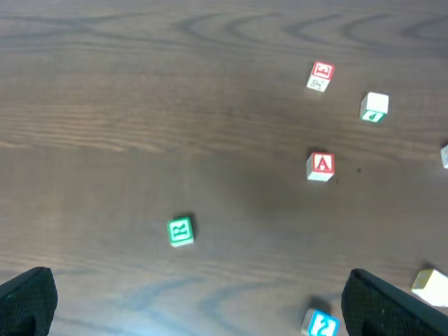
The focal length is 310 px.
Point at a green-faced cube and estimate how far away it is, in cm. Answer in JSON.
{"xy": [179, 226], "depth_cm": 41.2}
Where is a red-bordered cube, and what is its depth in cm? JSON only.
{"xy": [321, 162], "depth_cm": 43.2}
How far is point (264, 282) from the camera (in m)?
0.412
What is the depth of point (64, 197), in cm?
46.8
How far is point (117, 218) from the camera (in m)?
0.453
